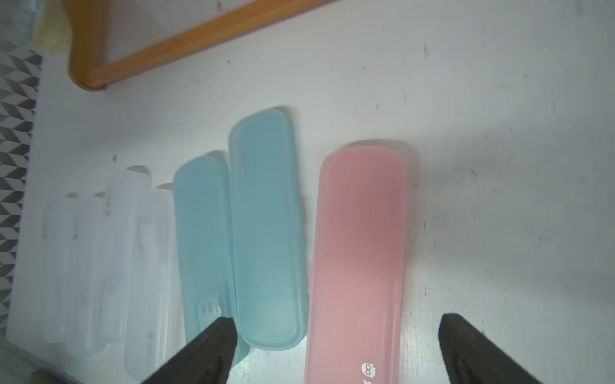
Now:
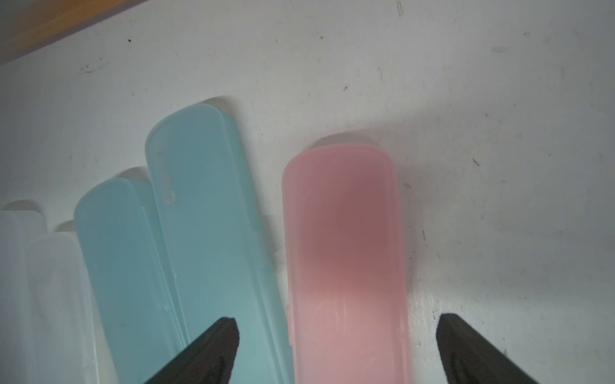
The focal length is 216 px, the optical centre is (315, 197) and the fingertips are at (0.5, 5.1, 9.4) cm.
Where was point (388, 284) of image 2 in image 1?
[389, 260]
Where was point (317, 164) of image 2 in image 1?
[347, 160]
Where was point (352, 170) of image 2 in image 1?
[374, 167]
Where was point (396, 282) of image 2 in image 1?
[396, 260]
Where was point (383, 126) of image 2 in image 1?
[402, 137]
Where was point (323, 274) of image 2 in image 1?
[340, 243]
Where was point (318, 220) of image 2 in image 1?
[343, 202]
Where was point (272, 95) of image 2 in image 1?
[321, 108]
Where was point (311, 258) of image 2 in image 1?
[334, 230]
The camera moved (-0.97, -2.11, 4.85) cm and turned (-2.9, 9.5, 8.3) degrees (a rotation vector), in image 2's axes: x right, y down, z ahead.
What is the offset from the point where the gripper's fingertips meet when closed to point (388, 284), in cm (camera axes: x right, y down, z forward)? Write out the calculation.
In image 1: (389, 260)
Lens distortion: small
Without the rotation = (389, 260) rotated by (2.9, -9.5, -8.3) degrees = (357, 238)
Disparity in y = 238 - 284 = -46 px
Pixels from centre = 238 - 197 = 41 px
Depth = (focal length × move down - pixels from centre × move ahead) / disparity = (216 × (-2.11) - 41 × 4.85) / (-46) = (-455.76 - 198.85) / (-46) = -654.61 / (-46) = 14.2 cm
Right of the camera ≈ 4.8 cm
Down from the camera ≈ 5.3 cm
From the fingertips = (right, down, depth) - fingertips = (4.8, 5.3, 14.2) - (0.5, 5.1, 9.4) = (4.3, 0.2, 4.8) cm
Would the fingertips close on that exact spot? no
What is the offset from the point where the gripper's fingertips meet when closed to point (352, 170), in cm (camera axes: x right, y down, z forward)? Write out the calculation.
In image 1: (374, 167)
Lens distortion: small
Without the rotation = (374, 167) rotated by (2.9, -9.5, -8.3) degrees = (332, 151)
Disparity in x = 332 - 352 = -20 px
Pixels from centre = 332 - 315 = 17 px
Depth = (focal length × move right - pixels from centre × move ahead) / disparity = (216 × (-0.97) - 17 × 4.85) / (-20) = (-209.52 - 82.45) / (-20) = -291.97 / (-20) = 14.6 cm
Right of the camera = (x - centre x) × depth / focal length = (352 - 315) × 14.6 / 216 = 2.5 cm
Down from the camera = (y - centre y) × depth / focal length = (170 - 197) × 14.6 / 216 = -1.8 cm
From the fingertips = (right, down, depth) - fingertips = (2.5, -1.8, 14.6) - (0.5, 5.1, 9.4) = (2.0, -6.9, 5.2) cm
Would the fingertips close on that exact spot? no
